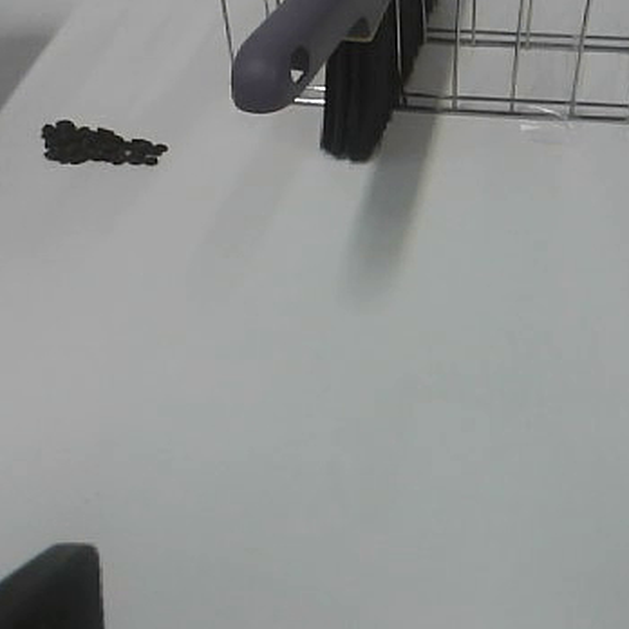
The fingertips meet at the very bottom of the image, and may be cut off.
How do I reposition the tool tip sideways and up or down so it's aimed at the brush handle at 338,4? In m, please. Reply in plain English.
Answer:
To aim the arm at the brush handle at 338,4, jog it 0.016 m left and 0.081 m up.
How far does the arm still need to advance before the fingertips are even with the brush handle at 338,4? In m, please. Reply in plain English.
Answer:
The brush handle at 338,4 lies ahead of the gripper tips, along the gripper axis, by 0.366 m.
